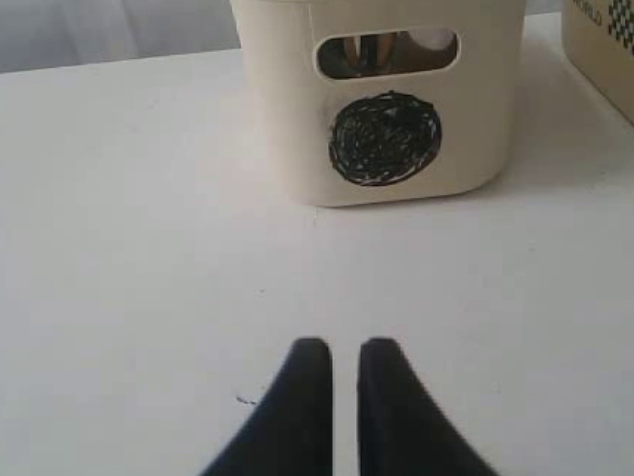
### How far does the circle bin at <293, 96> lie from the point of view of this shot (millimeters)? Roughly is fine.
Around 400 millimetres.

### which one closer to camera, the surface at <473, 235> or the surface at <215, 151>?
The surface at <473, 235> is nearer.

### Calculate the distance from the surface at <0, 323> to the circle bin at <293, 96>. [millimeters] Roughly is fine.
It's about 212 millimetres.

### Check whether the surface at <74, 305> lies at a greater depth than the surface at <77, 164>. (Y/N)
N

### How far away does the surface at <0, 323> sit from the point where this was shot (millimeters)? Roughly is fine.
It's roughly 427 millimetres from the lens.

